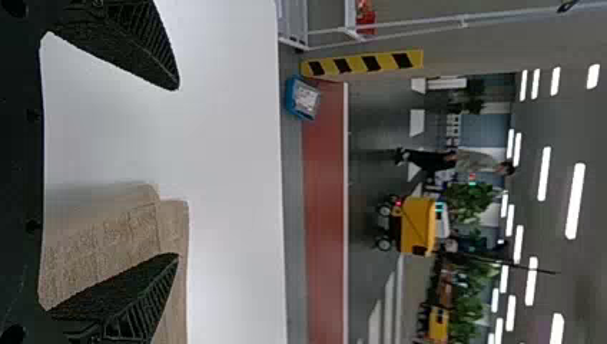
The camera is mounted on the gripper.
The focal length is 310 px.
Please tell me the depth of the spot at pixel (340, 281) as seen from the camera.
1) 1.05 metres 2) 3.24 metres 3) 1.84 metres 4) 5.68 metres
2
What's the spatial distance between the spot at pixel (68, 283) and the spot at pixel (488, 195)?
1) 7.14 metres 2) 10.13 metres
2
How far into the scene is the spot at pixel (79, 207), counting from the camera?
1) 0.13 metres 2) 0.75 metres 3) 0.23 metres 4) 0.41 metres
3
Please determine how far apart the spot at pixel (474, 91) and the spot at pixel (340, 281) are.
1) 11.69 metres 2) 19.04 metres
1
Estimate how far the spot at pixel (364, 240) lies from the spot at pixel (334, 326) in the physical scene.
1) 1.15 metres 2) 6.95 metres 3) 2.09 metres 4) 3.82 metres
1
Which object has the greater depth, the spot at pixel (68, 283) or the spot at pixel (488, 195)?
1) the spot at pixel (488, 195) 2) the spot at pixel (68, 283)
1
What depth would a depth sensor at the camera report for the spot at pixel (474, 91)?
1) 1.81 metres 2) 3.41 metres 3) 6.42 metres 4) 12.08 metres
4
Give me the range from the camera to the spot at pixel (364, 240).
1) 3.94 metres 2) 8.42 metres 3) 17.99 metres
1
